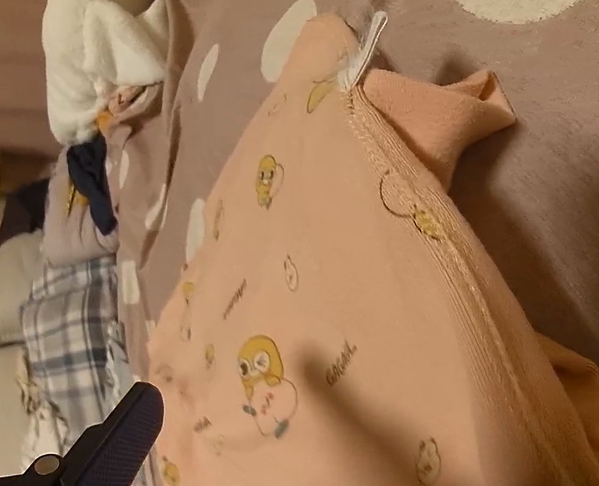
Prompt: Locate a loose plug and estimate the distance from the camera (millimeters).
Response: I can't answer that: there isn't a loose plug in the photo.

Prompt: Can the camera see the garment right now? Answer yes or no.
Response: yes

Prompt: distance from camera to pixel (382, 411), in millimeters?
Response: 95 mm

